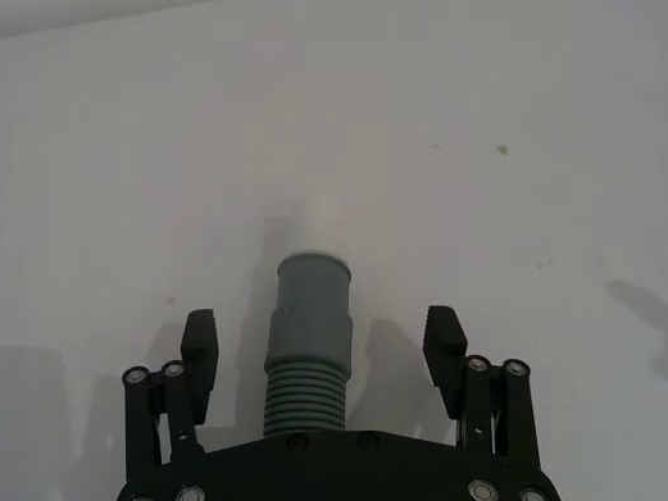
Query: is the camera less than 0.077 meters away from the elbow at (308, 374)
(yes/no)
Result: no
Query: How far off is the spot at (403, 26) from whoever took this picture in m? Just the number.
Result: 0.297
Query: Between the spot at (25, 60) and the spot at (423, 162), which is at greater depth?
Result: spot at (25, 60)
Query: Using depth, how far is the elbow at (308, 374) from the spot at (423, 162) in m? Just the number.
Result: 0.130
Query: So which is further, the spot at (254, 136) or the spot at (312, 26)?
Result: spot at (312, 26)
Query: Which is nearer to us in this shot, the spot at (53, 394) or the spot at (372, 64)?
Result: spot at (53, 394)
